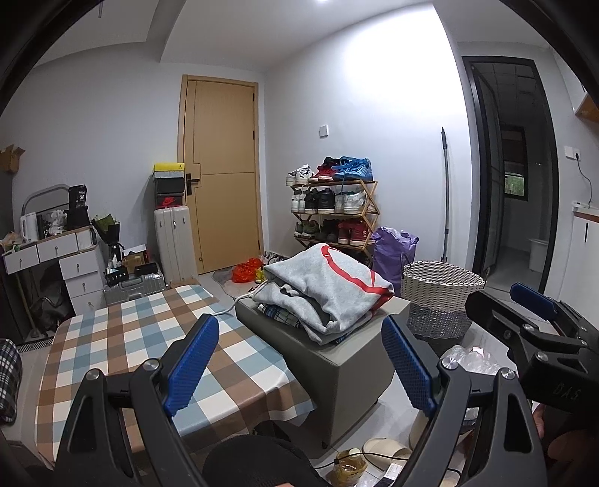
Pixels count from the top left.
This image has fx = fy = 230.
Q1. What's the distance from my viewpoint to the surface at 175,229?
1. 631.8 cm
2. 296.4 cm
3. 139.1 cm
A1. 3. 139.1 cm

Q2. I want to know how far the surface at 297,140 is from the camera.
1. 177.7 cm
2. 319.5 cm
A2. 1. 177.7 cm

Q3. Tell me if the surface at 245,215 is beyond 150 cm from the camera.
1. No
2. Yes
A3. 2. Yes

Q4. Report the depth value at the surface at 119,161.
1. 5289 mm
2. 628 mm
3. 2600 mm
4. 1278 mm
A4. 4. 1278 mm

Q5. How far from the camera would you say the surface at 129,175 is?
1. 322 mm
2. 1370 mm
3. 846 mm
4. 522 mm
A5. 2. 1370 mm

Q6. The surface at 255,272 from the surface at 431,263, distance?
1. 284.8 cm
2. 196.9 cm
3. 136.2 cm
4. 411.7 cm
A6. 3. 136.2 cm

